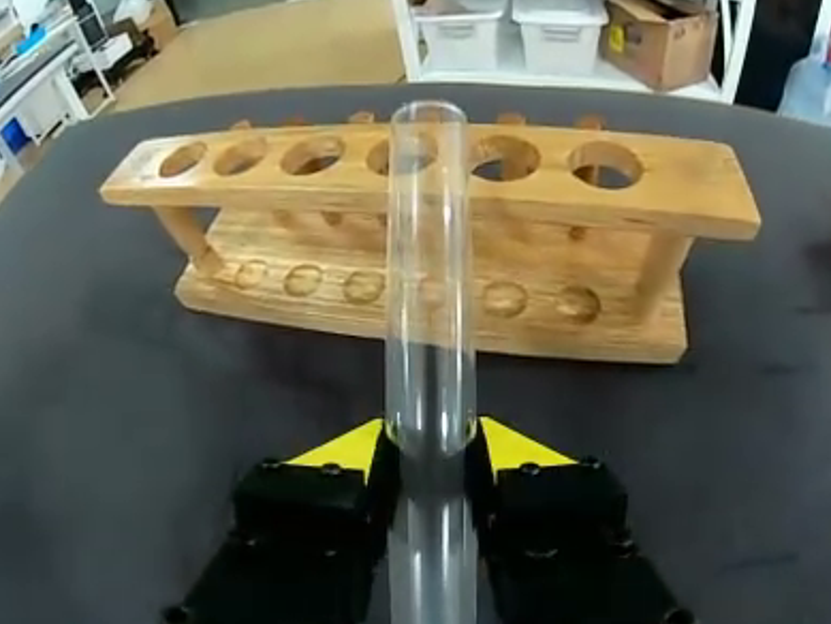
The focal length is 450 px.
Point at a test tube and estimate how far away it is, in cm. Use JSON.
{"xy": [434, 402], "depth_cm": 9.4}
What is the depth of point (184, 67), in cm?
244.5
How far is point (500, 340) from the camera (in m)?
0.172
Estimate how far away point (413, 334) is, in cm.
10.1
